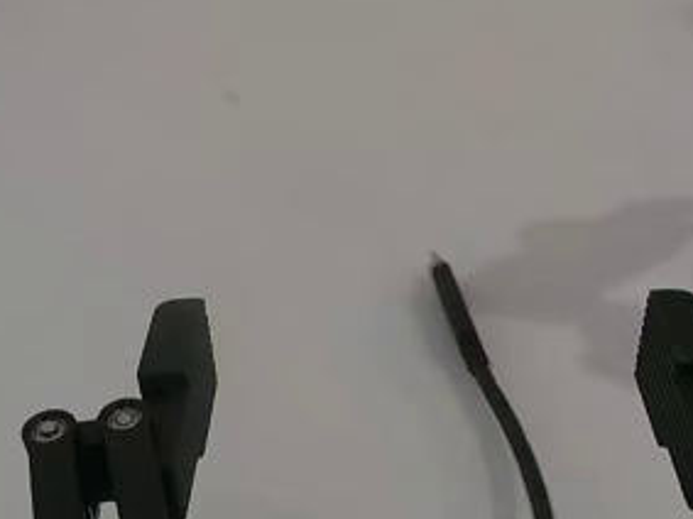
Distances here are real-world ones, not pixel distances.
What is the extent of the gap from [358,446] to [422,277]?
75 mm

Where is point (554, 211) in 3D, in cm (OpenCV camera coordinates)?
(7.7, -1.8, 35.3)

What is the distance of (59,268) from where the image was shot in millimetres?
342

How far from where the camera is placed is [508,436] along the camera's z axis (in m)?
0.272

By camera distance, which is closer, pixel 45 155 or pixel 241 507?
pixel 241 507

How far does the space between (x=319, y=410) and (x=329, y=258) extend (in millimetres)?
69

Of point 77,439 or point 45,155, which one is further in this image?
point 45,155

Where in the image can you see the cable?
[495,400]

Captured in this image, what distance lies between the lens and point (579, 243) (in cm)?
34.0

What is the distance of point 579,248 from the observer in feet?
1.112

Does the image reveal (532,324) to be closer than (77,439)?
No

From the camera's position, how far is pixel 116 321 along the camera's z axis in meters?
0.319

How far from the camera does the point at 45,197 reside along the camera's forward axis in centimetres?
37.3

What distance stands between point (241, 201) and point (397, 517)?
0.496 ft

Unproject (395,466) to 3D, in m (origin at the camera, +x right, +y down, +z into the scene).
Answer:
(0.014, 0.058, 0.269)

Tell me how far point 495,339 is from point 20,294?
0.160 metres

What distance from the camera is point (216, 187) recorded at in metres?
0.373

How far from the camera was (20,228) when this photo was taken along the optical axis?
0.358 meters
